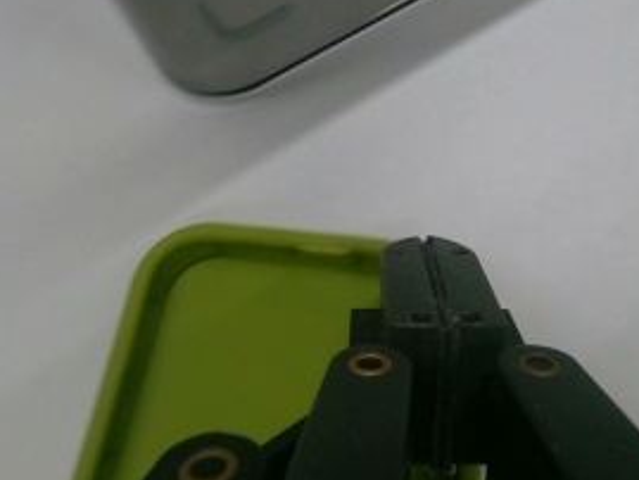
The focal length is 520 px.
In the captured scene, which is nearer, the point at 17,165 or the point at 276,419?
the point at 276,419

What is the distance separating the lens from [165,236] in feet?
0.392

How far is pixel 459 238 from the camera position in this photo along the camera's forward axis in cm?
12.0

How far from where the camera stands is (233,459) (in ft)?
0.183

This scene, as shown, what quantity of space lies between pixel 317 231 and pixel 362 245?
0.014 m

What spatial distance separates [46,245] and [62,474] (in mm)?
54

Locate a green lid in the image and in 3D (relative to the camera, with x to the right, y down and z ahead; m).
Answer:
(224,360), at (-0.021, 0.026, 0.115)

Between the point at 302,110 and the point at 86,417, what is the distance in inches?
3.53

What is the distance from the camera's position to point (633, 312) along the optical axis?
0.109 meters

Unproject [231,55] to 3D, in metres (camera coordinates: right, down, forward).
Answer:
(-0.023, -0.049, 0.142)

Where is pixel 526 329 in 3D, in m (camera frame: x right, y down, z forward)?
(0.046, 0.020, 0.111)

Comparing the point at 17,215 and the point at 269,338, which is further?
the point at 17,215

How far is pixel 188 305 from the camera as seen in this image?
120mm

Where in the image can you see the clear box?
(260, 27)

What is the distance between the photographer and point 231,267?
0.402 feet

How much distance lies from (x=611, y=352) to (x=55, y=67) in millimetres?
164

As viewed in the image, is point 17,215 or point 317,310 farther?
point 17,215

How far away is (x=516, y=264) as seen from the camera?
0.116 metres

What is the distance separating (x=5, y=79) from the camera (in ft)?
0.509
